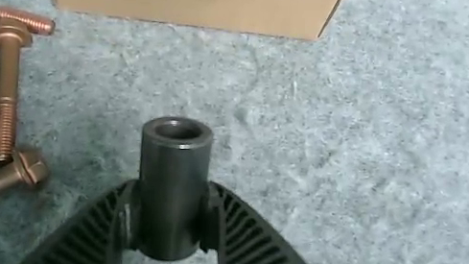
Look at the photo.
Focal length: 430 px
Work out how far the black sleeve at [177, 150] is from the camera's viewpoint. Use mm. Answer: 113 millimetres
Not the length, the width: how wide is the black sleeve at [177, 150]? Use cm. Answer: 1.8 centimetres
